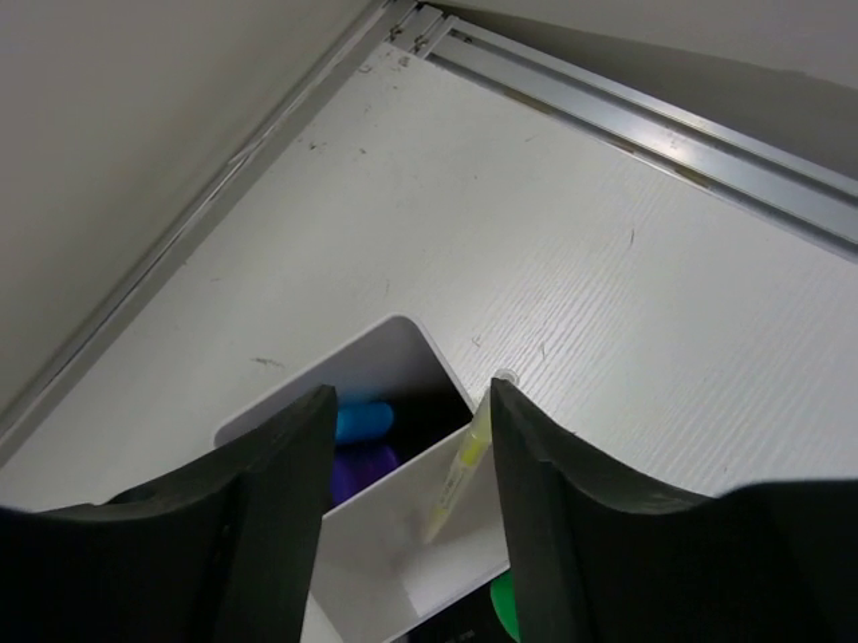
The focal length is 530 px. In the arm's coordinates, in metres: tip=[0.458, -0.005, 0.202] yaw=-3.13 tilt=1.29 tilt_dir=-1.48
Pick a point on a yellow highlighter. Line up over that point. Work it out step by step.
Yellow highlighter: at (475, 445)
Going straight down, the gripper lands at: (461, 435)
Gap right in the picture ≈ 0.005 m
Gap up in the picture ≈ -0.004 m
Picture right, in the arm's axes = (cos(yaw), sin(yaw)) = (cos(-3.13), sin(-3.13)) = (-1.000, -0.012)
Picture up, in the arm's axes = (-sin(yaw), cos(yaw)) = (0.012, -1.000)
Move = gap right · picture right + gap up · picture up = 0.005 · (-1.000, -0.012) + (-0.004) · (0.012, -1.000) = (-0.005, 0.004) m
New position = tip + move = (0.458, -0.005) + (-0.005, 0.004) = (0.453, -0.001) m
Distance to move = √((-0.005)² + 0.004²) = 0.006 m
Lined up before the move (within 0.02 m)? 0.006 < 0.02, so yes
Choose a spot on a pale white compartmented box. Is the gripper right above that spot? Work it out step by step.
Pale white compartmented box: at (380, 582)
Going straight down, the gripper lands at: (461, 435)
Gap right in the picture ≈ -0.064 m
Gap up in the picture ≈ -0.056 m
Picture right, in the arm's axes = (cos(yaw), sin(yaw)) = (cos(-3.13), sin(-3.13)) = (-1.000, -0.012)
Picture up, in the arm's axes = (-sin(yaw), cos(yaw)) = (0.012, -1.000)
Move = gap right · picture right + gap up · picture up = -0.064 · (-1.000, -0.012) + (-0.056) · (0.012, -1.000) = (0.063, 0.057) m
New position = tip + move = (0.458, -0.005) + (0.063, 0.057) = (0.521, 0.052) m
Distance to move = √(0.063² + 0.057²) = 0.085 m
Lined up (within 0.02 m)? 0.085 ≥ 0.02, so no
